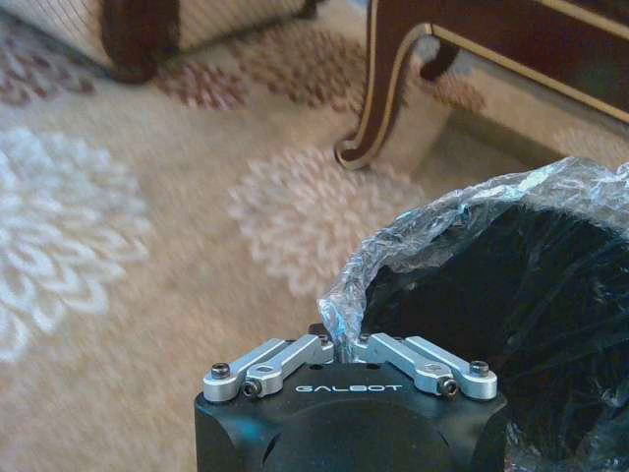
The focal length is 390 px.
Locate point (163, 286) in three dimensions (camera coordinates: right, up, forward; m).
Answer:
(-0.214, -0.064, 0.542)

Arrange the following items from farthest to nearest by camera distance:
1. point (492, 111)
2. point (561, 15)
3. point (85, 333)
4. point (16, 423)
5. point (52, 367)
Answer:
point (492, 111), point (561, 15), point (85, 333), point (52, 367), point (16, 423)

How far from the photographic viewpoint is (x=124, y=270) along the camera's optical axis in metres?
0.541

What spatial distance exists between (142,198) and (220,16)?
607 mm

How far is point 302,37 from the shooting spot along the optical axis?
1287 millimetres

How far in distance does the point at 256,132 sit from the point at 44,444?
0.660 meters

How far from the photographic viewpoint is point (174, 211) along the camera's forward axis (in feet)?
2.093

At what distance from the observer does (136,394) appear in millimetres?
440

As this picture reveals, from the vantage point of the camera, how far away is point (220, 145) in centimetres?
78.9

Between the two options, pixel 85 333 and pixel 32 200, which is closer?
pixel 85 333

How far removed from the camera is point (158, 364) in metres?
0.469

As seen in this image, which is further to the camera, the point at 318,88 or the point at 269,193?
the point at 318,88

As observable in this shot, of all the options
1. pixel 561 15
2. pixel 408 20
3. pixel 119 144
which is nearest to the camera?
pixel 561 15

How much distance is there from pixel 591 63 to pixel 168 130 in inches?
28.85

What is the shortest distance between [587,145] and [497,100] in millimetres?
338

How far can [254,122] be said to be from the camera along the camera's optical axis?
0.878 m

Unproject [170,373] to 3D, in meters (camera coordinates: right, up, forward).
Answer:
(-0.176, -0.159, 0.466)

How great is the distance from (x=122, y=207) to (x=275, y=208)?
253 mm

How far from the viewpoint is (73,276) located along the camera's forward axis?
515mm

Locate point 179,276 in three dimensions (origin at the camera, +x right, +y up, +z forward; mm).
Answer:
(-198, -51, 558)

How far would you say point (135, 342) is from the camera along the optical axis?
47.9 centimetres

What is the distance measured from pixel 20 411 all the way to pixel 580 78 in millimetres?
839

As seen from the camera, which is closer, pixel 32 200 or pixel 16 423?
pixel 16 423
